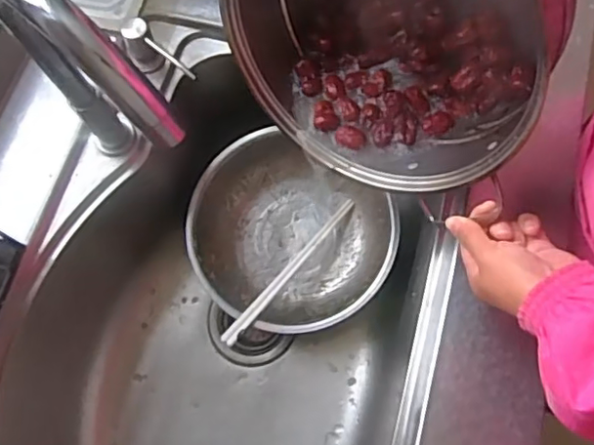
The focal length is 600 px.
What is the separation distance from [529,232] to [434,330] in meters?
0.130

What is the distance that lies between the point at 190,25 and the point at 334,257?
1.074 ft

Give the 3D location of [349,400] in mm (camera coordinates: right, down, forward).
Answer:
(61, 204, 704)

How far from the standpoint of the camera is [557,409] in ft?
1.253

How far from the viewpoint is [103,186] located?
1.977 feet

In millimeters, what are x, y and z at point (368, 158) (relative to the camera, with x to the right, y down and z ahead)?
(65, -58, 537)

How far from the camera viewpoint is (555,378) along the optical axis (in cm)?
37.7

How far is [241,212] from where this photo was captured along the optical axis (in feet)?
2.511

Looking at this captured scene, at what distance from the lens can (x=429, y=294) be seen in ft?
1.849

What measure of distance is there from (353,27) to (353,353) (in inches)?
15.05

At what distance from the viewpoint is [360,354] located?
722mm

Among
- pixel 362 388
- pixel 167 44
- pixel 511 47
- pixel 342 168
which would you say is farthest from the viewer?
pixel 362 388

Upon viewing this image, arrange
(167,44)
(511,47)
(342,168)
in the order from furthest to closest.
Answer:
(167,44) > (342,168) > (511,47)

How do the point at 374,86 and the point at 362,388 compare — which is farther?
the point at 362,388

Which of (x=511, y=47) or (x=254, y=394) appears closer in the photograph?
(x=511, y=47)

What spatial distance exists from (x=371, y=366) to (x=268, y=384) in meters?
0.124

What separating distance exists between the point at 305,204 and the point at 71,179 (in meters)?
0.292

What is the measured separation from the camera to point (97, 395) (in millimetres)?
712

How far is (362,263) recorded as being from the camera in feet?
2.388

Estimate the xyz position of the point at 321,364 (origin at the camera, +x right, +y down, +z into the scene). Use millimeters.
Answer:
(30, 168, 725)

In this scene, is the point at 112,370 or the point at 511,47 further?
the point at 112,370

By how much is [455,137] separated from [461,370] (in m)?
0.205

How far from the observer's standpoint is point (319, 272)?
2.458 ft
